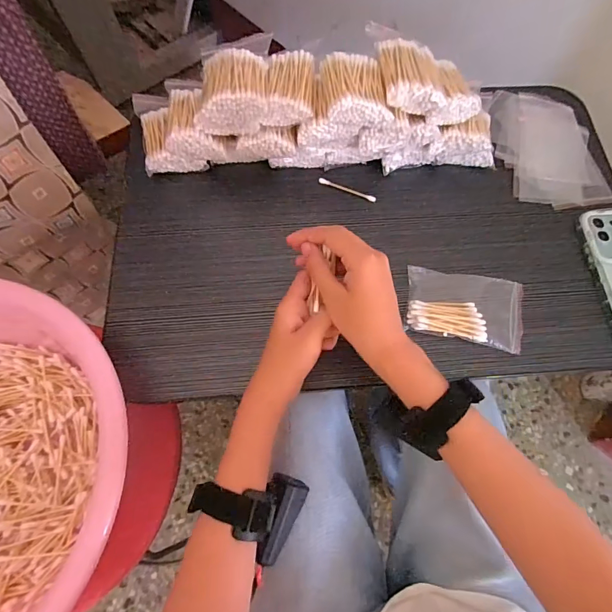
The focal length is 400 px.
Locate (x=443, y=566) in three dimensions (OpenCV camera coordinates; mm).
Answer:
(139, 259, 377)

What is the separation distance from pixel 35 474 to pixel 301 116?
43.9cm

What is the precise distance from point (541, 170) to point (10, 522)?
2.204ft

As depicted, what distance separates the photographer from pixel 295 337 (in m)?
0.332

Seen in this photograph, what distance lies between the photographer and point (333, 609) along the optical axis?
14.25 inches

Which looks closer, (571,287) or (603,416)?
(571,287)

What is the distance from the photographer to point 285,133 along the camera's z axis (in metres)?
0.424

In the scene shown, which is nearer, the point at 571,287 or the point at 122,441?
the point at 122,441

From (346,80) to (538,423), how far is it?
80.6cm

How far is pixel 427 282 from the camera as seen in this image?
41.4cm

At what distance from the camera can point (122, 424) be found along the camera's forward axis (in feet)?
1.098

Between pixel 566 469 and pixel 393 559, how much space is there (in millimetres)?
583

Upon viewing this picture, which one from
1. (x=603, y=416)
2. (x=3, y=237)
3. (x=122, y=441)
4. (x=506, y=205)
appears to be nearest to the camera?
(x=122, y=441)

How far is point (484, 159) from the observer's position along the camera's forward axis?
0.453 meters

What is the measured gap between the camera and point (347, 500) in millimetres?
394

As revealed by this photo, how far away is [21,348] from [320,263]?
13.39 inches

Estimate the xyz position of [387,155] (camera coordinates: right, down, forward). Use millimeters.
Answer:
(97, -173, 454)

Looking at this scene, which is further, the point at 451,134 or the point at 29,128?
the point at 29,128

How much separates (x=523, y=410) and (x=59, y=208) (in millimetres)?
934

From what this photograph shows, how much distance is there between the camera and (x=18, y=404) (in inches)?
17.28

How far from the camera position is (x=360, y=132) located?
41.5 centimetres

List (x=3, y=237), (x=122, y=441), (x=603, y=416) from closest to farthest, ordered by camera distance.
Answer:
1. (x=122, y=441)
2. (x=3, y=237)
3. (x=603, y=416)

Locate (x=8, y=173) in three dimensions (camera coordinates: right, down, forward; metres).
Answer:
(-0.341, -0.153, 0.490)
